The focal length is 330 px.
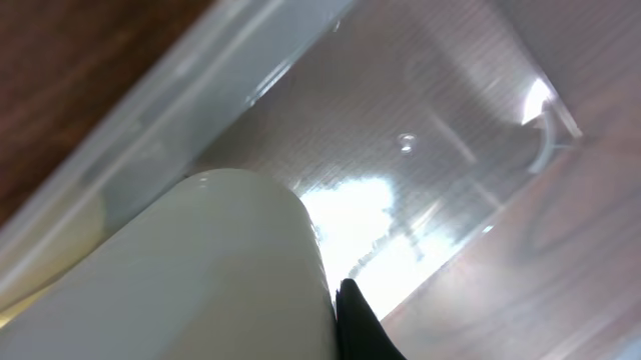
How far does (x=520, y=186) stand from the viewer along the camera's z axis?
0.212m

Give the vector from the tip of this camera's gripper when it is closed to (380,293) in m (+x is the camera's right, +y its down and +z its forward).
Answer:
(0.039, 0.042, 0.124)

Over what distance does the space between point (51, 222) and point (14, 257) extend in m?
0.032

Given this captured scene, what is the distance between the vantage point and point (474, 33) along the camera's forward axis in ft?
0.617

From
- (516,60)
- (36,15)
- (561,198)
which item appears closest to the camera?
(36,15)

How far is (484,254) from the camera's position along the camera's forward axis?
22.1 centimetres

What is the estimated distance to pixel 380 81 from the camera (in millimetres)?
187

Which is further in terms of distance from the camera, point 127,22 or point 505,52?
point 505,52

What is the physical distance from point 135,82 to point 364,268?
174 mm

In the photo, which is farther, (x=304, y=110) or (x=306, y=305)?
(x=304, y=110)

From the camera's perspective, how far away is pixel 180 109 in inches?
7.10

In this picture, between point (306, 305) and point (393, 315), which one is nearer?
point (306, 305)

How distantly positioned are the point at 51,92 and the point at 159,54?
0.201ft

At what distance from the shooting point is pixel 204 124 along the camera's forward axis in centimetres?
18.3

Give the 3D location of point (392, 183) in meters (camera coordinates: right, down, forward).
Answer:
(0.043, 0.002, 0.202)

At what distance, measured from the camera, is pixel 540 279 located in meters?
0.231

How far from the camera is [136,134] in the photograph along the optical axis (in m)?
0.181

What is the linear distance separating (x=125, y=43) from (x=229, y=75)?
5.6cm

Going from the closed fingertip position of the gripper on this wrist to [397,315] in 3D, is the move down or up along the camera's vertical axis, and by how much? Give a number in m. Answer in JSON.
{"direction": "down", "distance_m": 0.060}

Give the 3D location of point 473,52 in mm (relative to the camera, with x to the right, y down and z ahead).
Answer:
(88, -76, 190)

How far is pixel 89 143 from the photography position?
7.09 inches

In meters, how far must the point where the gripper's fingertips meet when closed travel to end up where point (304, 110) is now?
0.118

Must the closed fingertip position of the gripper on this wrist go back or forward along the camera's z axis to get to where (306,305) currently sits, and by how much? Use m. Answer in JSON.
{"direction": "back", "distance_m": 0.020}

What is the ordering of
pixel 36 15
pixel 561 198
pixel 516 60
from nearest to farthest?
pixel 36 15
pixel 516 60
pixel 561 198

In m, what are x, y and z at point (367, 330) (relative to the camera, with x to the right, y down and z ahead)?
(0.009, 0.029, 0.064)

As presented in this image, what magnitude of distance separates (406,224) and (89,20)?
0.211 metres

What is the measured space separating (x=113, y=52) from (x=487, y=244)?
254mm
